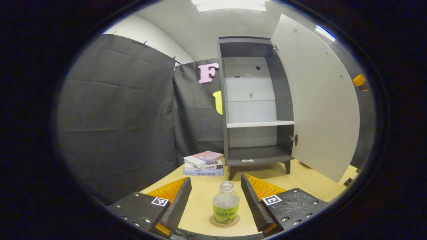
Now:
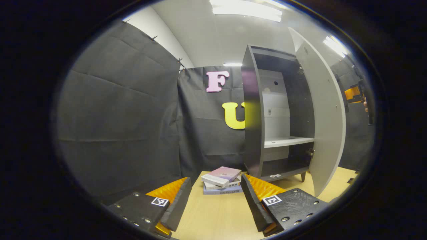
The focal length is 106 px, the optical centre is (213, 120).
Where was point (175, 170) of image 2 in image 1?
[170, 155]
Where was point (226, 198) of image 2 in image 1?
[200, 180]
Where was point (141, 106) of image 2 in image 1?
[139, 100]
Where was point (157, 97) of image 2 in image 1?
[152, 92]
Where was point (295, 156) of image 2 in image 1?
[281, 142]
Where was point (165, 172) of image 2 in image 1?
[161, 157]
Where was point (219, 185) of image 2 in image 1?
[195, 166]
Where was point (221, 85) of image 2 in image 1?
[211, 76]
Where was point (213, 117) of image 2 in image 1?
[205, 106]
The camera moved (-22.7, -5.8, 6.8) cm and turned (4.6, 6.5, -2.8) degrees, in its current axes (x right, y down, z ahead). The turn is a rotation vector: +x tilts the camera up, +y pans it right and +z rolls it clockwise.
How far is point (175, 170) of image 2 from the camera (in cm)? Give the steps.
Same point in image 1: (170, 155)
Lens distortion: too large to triangulate
Depth by eye ≈ 90.6 cm
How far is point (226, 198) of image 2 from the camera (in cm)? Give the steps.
Same point in image 1: (200, 180)
Lens distortion: too large to triangulate
Depth by eye ≈ 43.8 cm
